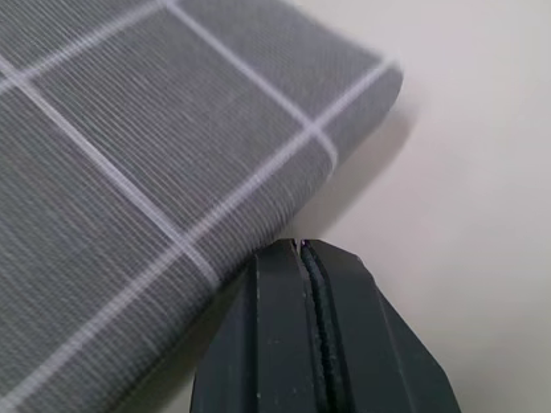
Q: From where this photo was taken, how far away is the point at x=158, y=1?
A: Depth: 4.3 inches.
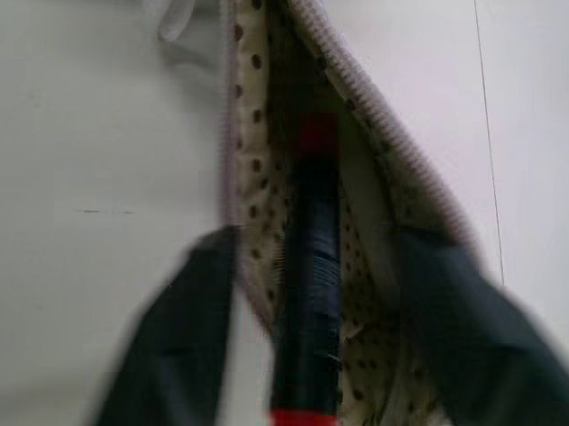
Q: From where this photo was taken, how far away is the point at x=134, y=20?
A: Depth: 5.6 inches.
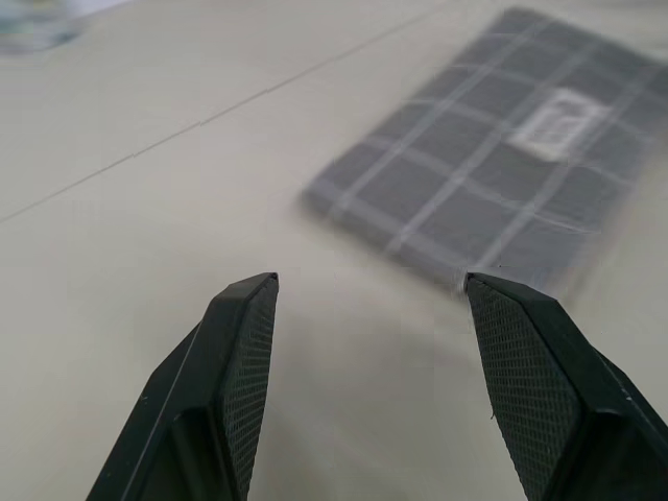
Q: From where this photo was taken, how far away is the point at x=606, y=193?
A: Depth: 7.7 inches.
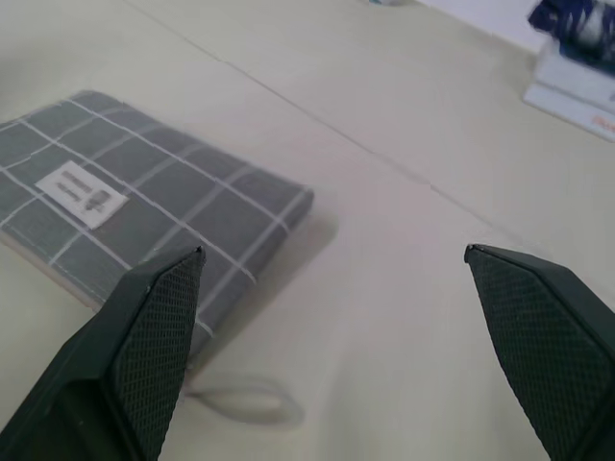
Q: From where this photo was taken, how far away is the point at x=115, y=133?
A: Depth: 10.0 inches.
